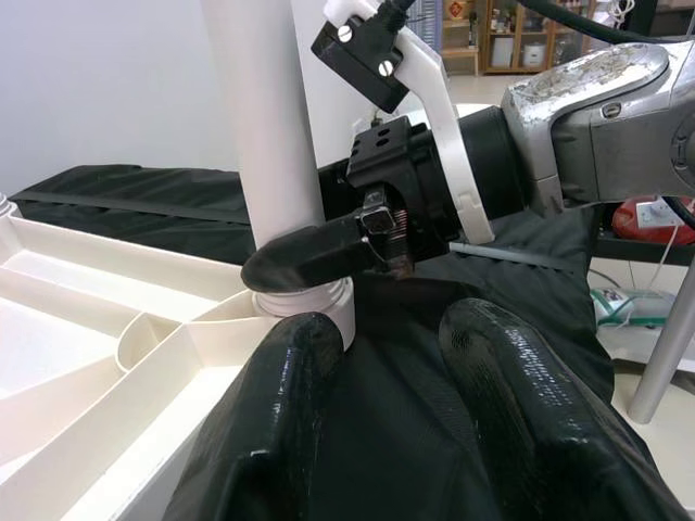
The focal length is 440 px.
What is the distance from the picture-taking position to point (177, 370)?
0.690 feet

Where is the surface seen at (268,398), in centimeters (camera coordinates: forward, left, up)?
(6.5, 1.2, -2.0)

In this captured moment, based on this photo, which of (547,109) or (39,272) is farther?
(39,272)

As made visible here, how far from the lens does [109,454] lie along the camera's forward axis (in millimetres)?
181

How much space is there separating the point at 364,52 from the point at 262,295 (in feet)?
0.388

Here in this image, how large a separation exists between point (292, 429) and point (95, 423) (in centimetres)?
15.1

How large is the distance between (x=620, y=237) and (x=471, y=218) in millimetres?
924

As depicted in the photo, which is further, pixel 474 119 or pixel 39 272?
pixel 39 272

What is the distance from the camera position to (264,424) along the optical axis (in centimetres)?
6.1

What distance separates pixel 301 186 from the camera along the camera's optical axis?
0.191 m

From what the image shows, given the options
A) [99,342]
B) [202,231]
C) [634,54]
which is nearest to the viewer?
[634,54]

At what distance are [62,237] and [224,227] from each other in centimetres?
12.5

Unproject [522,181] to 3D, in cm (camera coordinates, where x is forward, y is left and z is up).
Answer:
(17.5, -6.8, 3.1)

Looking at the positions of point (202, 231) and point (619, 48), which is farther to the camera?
point (202, 231)

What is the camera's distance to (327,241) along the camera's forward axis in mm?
179

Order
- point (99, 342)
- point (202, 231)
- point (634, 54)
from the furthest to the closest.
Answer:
point (202, 231) → point (99, 342) → point (634, 54)

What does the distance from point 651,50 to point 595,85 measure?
0.021 meters

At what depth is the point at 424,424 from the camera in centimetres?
20.1

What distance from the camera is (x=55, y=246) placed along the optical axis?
34.6 centimetres

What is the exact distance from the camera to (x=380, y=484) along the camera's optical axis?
0.181 metres

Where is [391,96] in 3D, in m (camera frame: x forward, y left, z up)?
(0.166, -0.015, 0.061)

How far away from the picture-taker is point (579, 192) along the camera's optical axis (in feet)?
0.551

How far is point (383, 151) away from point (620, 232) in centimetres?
95.2
